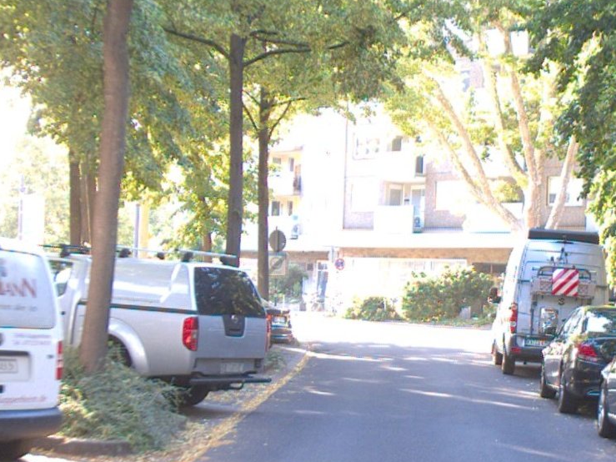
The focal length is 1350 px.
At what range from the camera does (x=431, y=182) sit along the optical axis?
70.5 m

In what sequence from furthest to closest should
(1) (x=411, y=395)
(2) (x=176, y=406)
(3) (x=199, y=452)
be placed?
(1) (x=411, y=395)
(2) (x=176, y=406)
(3) (x=199, y=452)

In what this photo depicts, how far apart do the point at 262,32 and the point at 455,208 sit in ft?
133

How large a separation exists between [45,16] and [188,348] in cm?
704

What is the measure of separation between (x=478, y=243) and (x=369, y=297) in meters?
6.69

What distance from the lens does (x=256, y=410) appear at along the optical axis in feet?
55.9

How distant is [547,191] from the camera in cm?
6424

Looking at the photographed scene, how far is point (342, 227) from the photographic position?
75898 mm

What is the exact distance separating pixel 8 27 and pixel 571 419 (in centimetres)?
1215

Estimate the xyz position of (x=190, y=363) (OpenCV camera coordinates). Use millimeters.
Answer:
(-1364, 1475, 15879)

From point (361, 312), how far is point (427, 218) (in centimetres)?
1002

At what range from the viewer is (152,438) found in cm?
1257

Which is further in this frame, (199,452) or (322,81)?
(322,81)

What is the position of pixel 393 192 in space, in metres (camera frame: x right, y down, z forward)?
(4.69, -2.04, 73.88)

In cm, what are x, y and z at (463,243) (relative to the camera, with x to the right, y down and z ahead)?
(769, 56, 6629)

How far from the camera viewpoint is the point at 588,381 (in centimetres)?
1713

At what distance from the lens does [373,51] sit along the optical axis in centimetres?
2578

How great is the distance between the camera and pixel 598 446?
13.6m

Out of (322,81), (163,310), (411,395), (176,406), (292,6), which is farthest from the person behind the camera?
(322,81)

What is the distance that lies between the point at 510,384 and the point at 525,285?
3031 mm

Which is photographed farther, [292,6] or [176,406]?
[292,6]

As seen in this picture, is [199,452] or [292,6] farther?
[292,6]

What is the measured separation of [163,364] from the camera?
16029mm
